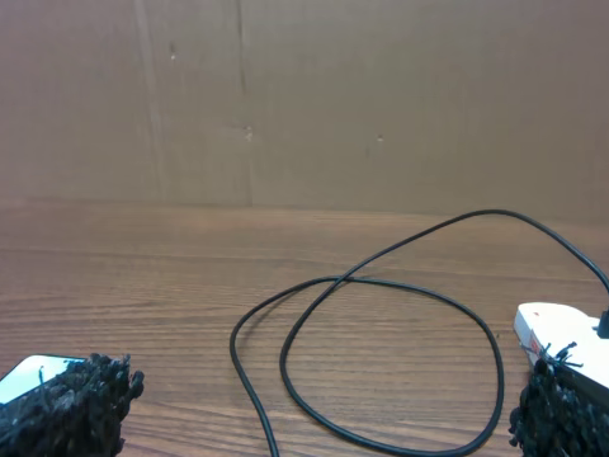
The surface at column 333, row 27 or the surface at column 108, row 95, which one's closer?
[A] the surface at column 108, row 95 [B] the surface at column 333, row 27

[B] the surface at column 333, row 27

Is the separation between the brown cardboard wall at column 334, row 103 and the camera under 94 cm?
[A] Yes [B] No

[A] Yes

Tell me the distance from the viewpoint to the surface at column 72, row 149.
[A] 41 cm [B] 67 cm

[B] 67 cm

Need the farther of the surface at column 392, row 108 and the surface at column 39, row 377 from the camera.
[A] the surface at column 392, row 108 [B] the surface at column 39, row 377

[A] the surface at column 392, row 108

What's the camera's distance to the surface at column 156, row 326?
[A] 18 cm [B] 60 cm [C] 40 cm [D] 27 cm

[C] 40 cm

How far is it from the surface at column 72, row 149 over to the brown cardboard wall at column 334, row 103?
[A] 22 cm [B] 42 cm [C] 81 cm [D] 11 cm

[B] 42 cm

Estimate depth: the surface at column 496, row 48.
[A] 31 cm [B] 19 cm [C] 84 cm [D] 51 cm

[D] 51 cm

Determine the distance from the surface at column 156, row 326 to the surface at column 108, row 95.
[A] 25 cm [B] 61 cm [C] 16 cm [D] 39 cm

[D] 39 cm

